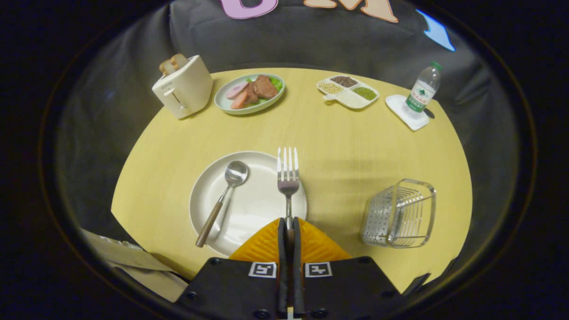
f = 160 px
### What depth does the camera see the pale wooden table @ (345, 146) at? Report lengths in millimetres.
About 313 millimetres.

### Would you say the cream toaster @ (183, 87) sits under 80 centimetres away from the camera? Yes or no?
yes

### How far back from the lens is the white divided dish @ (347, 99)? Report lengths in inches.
About 14.6 inches.

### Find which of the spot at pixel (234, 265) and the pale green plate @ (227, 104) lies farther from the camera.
I'd go with the pale green plate @ (227, 104).

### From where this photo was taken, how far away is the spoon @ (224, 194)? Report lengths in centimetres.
Roughly 25.9 centimetres from the viewpoint.

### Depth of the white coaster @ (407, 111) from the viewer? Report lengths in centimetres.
It's 32.8 centimetres away.

